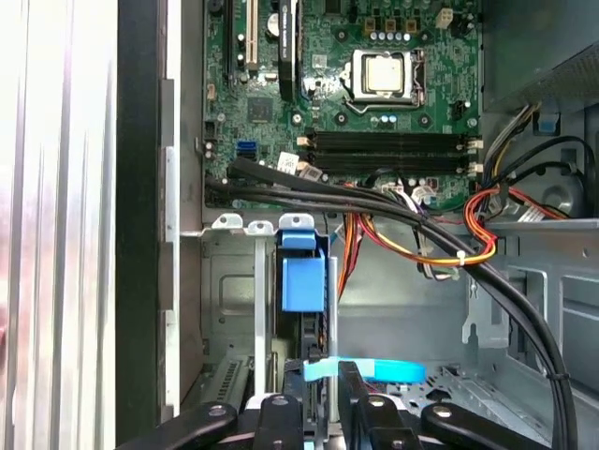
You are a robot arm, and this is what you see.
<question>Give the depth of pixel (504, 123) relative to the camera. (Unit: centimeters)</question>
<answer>34.0 centimeters</answer>
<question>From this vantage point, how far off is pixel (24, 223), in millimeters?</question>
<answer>331 millimeters</answer>
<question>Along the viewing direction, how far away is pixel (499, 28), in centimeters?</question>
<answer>31.5 centimeters</answer>
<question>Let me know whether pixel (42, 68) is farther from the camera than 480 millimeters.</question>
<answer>No</answer>
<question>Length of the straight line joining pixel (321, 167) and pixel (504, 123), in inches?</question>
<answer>7.0 inches</answer>
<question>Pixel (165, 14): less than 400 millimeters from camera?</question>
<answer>Yes</answer>
